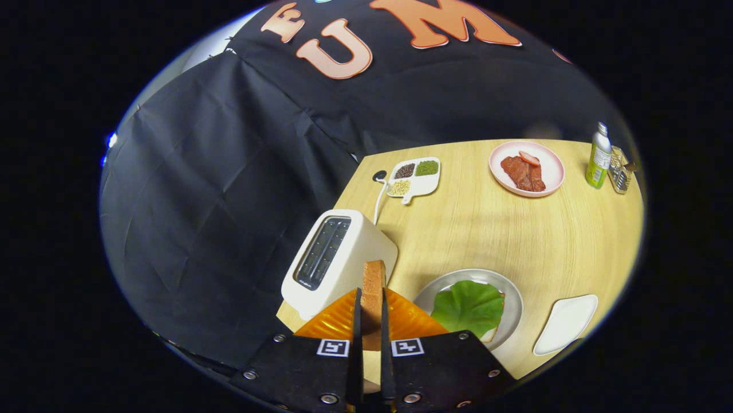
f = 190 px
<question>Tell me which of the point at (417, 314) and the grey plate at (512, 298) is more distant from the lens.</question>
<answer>the grey plate at (512, 298)</answer>
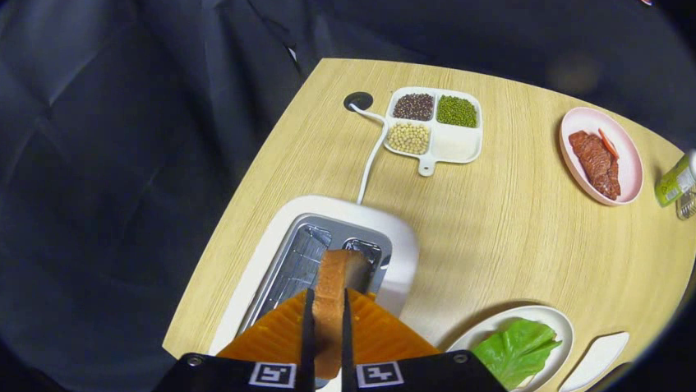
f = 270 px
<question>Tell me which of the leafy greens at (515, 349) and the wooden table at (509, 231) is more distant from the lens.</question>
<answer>the wooden table</answer>
